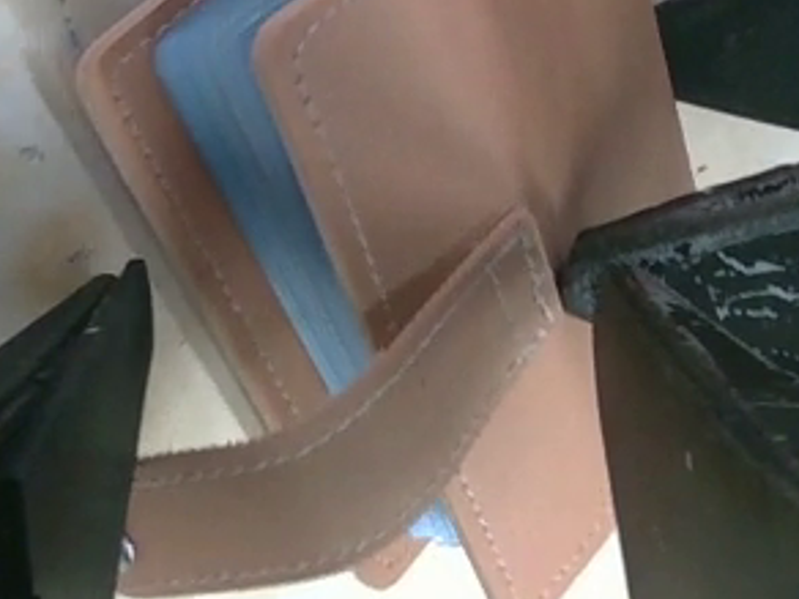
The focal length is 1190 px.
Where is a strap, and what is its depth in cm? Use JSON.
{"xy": [337, 444], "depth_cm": 12.9}
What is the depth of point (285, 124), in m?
0.13
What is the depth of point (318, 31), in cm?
12.6
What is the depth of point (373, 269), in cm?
13.7
